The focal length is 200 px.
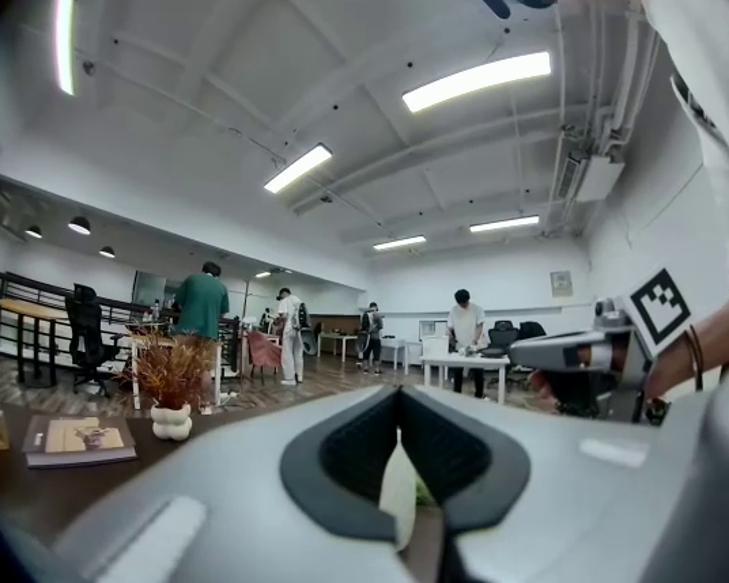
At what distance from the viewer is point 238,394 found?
2386mm

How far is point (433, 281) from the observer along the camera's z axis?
4805 mm

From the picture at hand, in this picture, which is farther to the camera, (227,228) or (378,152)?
(227,228)

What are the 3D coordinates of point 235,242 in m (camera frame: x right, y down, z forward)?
(-2.217, -0.815, 3.237)

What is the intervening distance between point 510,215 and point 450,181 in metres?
1.378

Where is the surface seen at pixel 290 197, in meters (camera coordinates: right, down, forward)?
(-1.543, -1.891, 3.896)

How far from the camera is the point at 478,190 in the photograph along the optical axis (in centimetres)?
308.7

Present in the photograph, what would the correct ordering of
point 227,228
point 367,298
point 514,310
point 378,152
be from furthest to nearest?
point 367,298
point 514,310
point 227,228
point 378,152

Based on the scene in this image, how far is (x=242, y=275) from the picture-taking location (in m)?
5.460

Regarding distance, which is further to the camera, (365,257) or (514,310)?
(365,257)

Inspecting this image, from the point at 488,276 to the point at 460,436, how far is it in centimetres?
492.9

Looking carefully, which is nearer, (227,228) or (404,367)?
(227,228)

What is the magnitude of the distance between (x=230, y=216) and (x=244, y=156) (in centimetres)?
102.6

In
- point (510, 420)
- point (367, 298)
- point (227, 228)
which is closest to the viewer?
point (510, 420)

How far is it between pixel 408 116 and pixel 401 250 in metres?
3.416

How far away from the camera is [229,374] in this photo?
2952 millimetres

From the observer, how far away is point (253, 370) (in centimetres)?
340.1

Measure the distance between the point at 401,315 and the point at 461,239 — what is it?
2394 millimetres

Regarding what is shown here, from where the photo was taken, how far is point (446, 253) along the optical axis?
4.725m

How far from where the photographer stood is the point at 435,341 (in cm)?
206.1

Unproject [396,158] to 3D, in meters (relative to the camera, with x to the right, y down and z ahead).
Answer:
(0.437, -1.996, 2.697)

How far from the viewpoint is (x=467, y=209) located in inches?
137.20

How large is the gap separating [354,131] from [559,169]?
10.328 feet
